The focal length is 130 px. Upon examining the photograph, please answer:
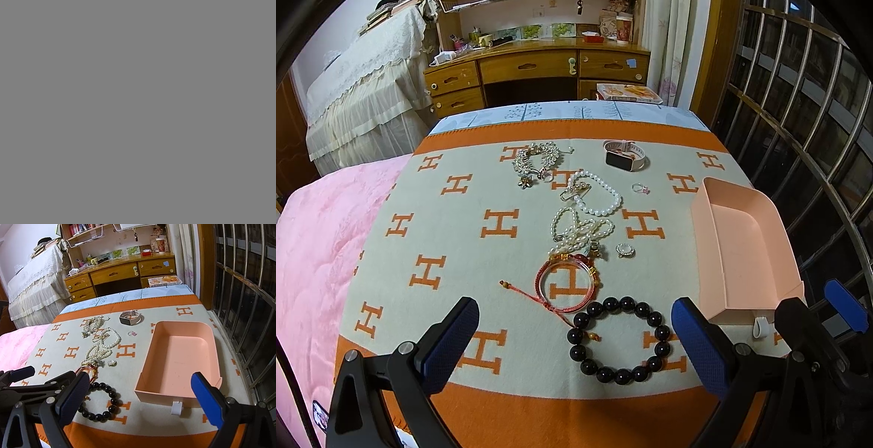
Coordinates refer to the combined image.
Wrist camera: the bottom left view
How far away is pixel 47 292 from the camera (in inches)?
47.17

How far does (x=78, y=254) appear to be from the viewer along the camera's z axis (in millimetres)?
1345

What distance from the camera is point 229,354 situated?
0.238 metres

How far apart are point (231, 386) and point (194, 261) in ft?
3.528

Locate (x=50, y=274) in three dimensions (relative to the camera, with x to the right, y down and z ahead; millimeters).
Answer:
(-1044, -731, 1150)

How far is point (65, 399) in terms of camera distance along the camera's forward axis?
0.068 m

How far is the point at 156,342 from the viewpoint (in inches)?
11.42

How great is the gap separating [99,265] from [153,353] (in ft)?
4.277

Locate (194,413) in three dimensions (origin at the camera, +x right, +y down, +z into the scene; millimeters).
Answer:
(93, 130, 174)

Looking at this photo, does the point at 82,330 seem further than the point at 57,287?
No

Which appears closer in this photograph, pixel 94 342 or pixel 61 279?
pixel 94 342

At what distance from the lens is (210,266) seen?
724 mm

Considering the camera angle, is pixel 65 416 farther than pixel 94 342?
No

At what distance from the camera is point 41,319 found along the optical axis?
143.5cm

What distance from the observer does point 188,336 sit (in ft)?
0.996

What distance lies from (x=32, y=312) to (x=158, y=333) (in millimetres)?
1906

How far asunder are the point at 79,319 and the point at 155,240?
127.1cm
